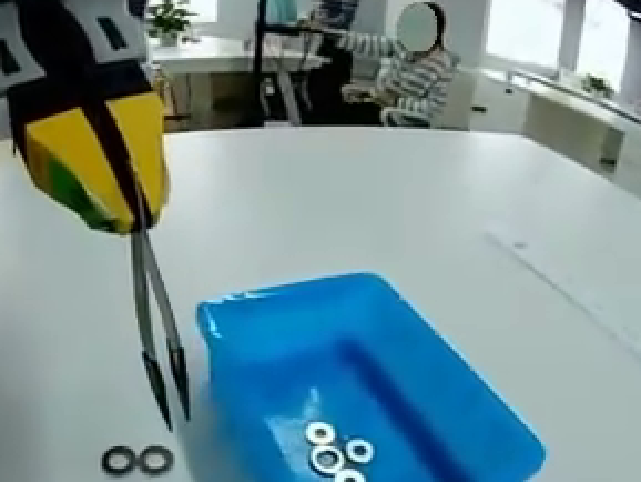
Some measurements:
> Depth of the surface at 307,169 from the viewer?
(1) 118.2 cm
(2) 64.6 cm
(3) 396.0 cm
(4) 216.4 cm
2
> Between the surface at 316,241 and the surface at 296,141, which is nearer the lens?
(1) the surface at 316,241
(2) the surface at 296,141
1
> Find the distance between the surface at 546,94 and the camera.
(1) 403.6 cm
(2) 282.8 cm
2
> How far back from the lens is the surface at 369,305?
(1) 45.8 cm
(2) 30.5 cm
2
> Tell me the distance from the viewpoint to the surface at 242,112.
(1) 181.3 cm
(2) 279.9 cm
2
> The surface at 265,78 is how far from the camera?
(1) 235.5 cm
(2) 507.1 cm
1
